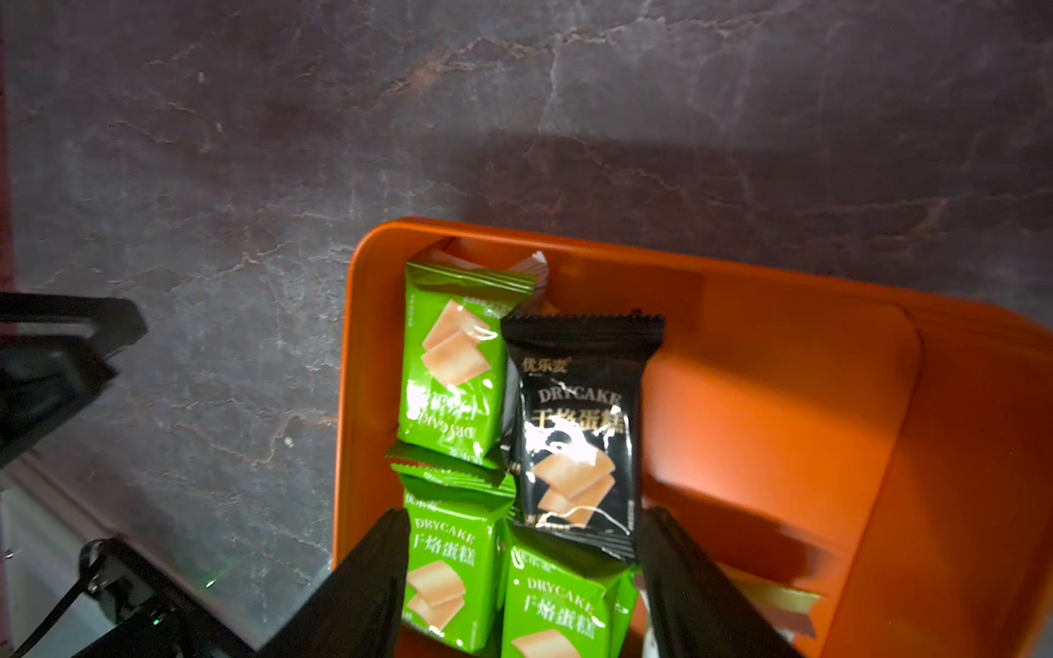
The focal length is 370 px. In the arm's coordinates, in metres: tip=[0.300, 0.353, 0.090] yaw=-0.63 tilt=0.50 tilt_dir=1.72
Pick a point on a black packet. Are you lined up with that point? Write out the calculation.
Black packet: at (572, 442)
Going straight down, the gripper lands at: (563, 462)
Gap right in the image ≈ 0.003 m
Gap up in the image ≈ 0.007 m
Image right, in the arm's axes = (cos(yaw), sin(yaw)) = (cos(-0.63), sin(-0.63)) = (0.808, -0.589)
Image up, in the arm's axes = (-sin(yaw), cos(yaw)) = (0.589, 0.808)
Move = gap right · image right + gap up · image up = 0.003 · (0.808, -0.589) + 0.007 · (0.589, 0.808) = (0.007, 0.004) m
Target = tip + move = (0.300, 0.353) + (0.007, 0.004) = (0.307, 0.357) m
Length of the move = √(0.007² + 0.004²) = 0.008 m
Lined up (within 0.02 m)? 0.008 < 0.02, so yes
